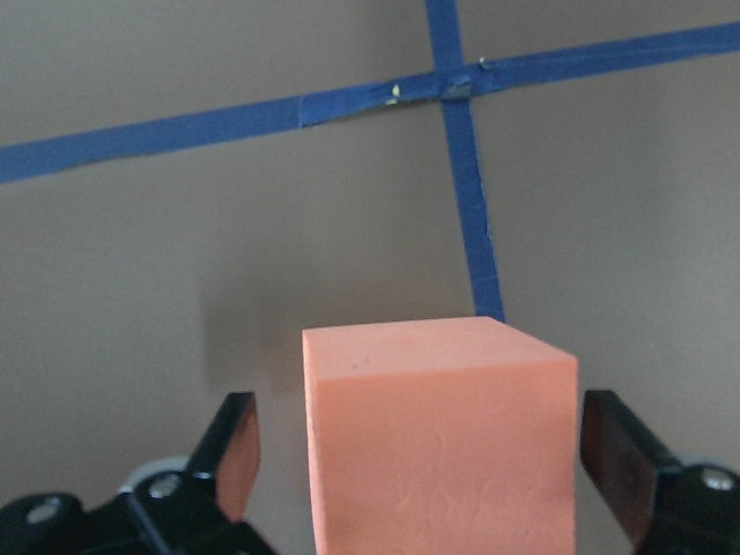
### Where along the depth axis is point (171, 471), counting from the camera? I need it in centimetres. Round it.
11 centimetres.

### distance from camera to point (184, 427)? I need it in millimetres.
172 millimetres.

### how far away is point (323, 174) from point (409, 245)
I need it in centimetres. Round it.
4 centimetres.

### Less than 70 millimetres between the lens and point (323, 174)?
No.

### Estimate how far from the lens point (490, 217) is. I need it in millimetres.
181 millimetres.

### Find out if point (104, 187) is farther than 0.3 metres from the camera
No.

